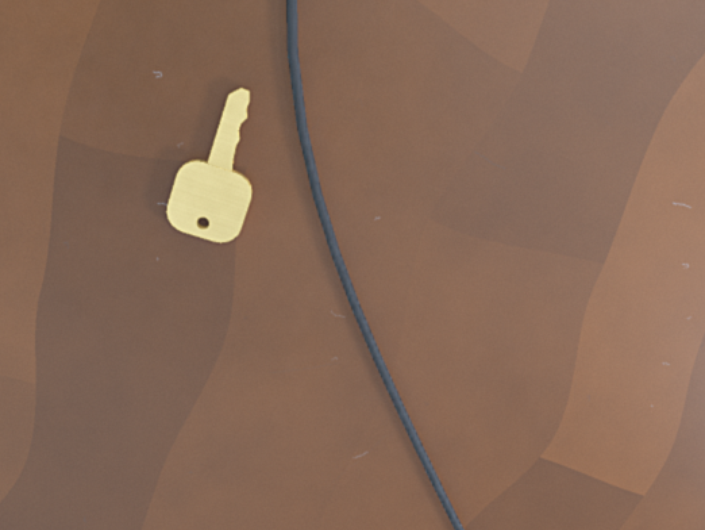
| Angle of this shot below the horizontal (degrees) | 71 |
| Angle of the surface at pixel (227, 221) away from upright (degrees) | 90 |
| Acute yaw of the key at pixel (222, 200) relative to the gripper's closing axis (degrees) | 69 |
